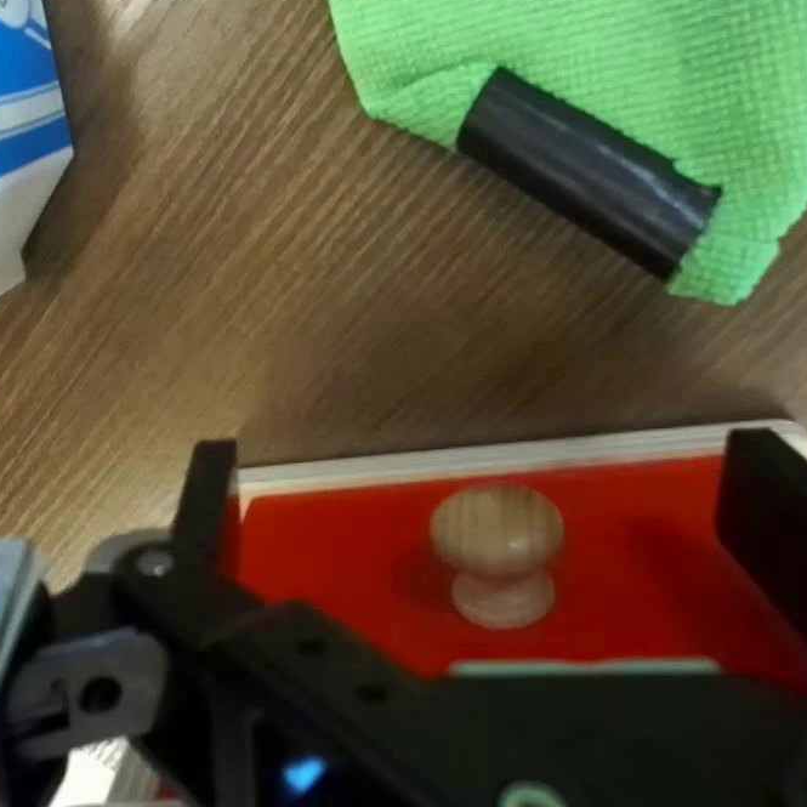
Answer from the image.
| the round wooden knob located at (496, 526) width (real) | 2.0 centimeters |
